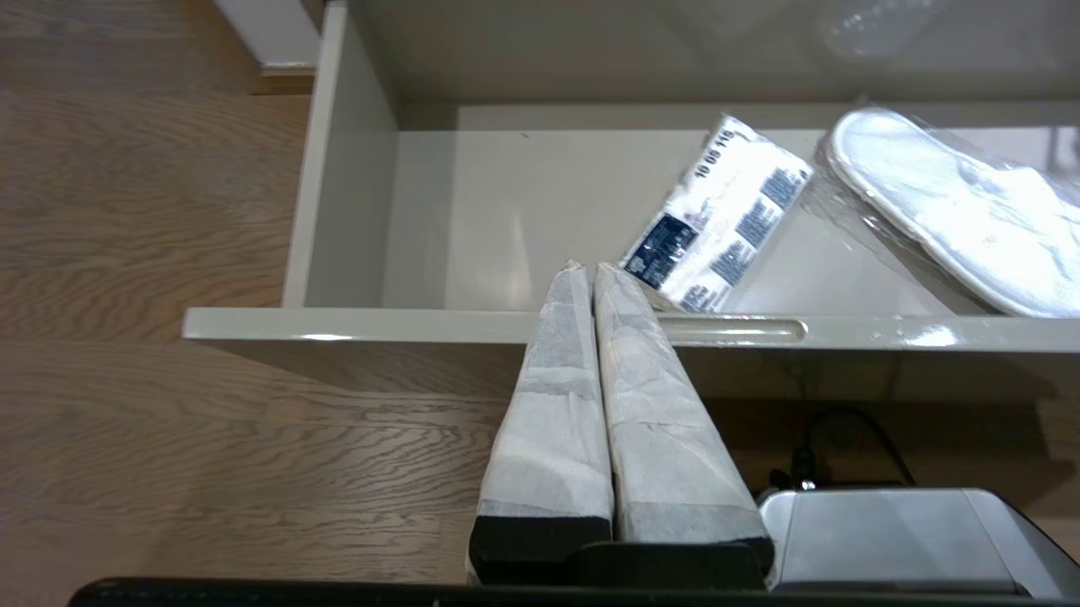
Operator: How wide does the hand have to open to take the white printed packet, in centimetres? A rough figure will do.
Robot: 9
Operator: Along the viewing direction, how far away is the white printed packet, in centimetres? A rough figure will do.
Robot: 48
